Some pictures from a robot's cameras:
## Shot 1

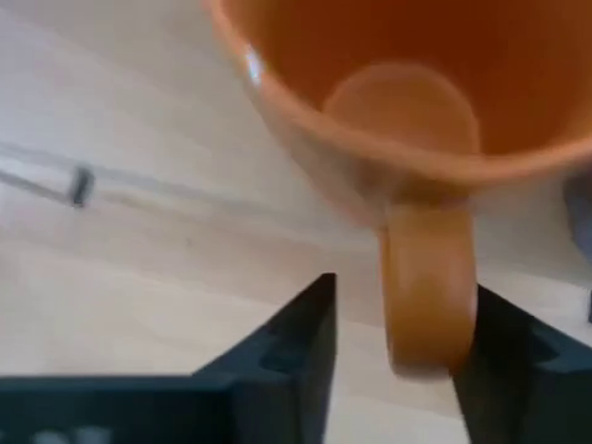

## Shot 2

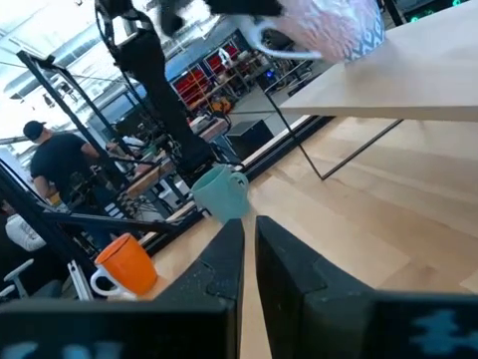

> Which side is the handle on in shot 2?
left
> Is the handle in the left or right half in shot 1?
right
